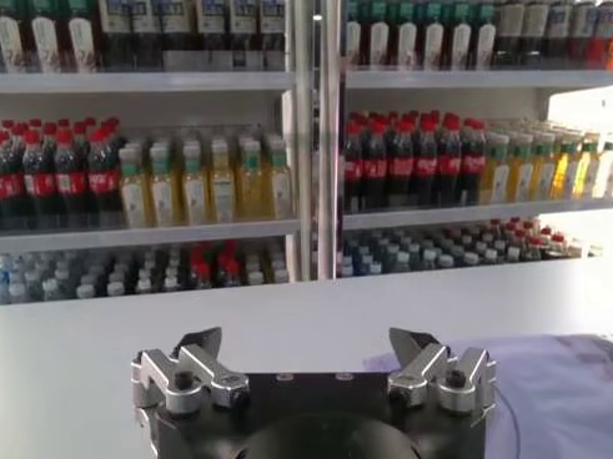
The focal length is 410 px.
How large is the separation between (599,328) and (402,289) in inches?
8.09

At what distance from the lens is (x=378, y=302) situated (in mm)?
494

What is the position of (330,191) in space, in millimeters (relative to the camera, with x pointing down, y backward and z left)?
(-87, -958, -53)

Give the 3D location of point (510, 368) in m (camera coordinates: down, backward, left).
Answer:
(0.126, -0.381, -0.184)

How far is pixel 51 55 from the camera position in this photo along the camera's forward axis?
87.7cm

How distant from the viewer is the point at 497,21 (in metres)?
1.111

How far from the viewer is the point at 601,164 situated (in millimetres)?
1256

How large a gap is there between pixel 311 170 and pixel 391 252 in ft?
1.297

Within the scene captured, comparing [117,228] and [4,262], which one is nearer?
[117,228]

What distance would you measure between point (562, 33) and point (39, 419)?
1402mm

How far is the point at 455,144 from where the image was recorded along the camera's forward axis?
1132 millimetres

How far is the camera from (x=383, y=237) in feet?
4.403

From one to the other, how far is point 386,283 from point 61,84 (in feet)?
2.728

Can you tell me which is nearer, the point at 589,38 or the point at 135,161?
the point at 135,161

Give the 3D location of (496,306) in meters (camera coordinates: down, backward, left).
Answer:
(0.089, -0.490, -0.220)

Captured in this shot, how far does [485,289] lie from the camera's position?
53.1cm

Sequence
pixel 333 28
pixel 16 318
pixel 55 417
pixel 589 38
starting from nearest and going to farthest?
pixel 55 417, pixel 16 318, pixel 333 28, pixel 589 38

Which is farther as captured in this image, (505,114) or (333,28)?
(505,114)

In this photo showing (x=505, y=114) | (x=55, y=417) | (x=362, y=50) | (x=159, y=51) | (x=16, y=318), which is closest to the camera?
(x=55, y=417)

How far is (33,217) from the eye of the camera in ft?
3.082

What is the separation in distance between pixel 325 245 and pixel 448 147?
44.7 centimetres

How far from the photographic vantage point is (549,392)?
351 mm

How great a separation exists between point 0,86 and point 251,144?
1.860ft
